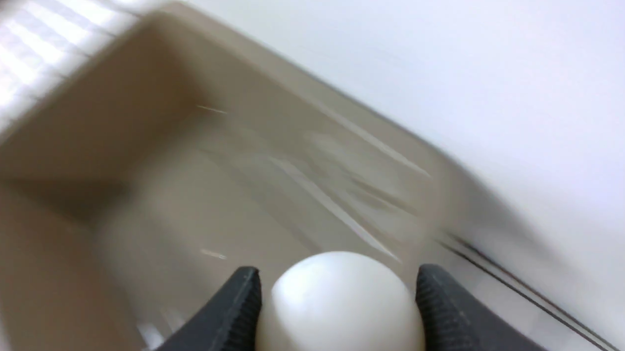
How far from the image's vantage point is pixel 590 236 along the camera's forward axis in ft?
0.60

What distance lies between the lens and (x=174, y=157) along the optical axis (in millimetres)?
375

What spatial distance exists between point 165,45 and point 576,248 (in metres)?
0.33

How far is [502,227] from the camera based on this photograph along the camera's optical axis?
0.24 meters

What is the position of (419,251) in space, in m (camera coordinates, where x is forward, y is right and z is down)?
(0.174, 0.042, 0.030)

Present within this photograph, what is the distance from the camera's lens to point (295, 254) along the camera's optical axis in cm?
28.9

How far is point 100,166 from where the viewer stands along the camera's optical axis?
385 millimetres

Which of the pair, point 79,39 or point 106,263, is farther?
point 79,39

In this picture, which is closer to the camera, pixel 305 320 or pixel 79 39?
pixel 305 320

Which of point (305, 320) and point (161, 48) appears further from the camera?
point (161, 48)

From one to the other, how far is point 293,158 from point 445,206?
17.0 cm

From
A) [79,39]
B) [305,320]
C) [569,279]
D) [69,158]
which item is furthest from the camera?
[79,39]

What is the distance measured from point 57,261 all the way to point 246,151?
0.483 ft

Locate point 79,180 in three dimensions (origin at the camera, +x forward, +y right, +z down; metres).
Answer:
(0.380, -0.193, 0.004)

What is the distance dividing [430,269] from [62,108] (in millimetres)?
341

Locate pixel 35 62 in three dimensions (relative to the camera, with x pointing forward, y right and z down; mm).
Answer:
(537, -323, -133)

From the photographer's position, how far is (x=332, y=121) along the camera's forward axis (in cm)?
29.8

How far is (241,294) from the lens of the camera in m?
0.10

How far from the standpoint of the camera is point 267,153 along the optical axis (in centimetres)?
34.4

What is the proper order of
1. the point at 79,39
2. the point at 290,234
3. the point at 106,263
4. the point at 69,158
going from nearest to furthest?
the point at 290,234, the point at 106,263, the point at 69,158, the point at 79,39

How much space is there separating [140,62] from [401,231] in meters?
0.26

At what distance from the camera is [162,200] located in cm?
35.0

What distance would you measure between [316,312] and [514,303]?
0.18 metres
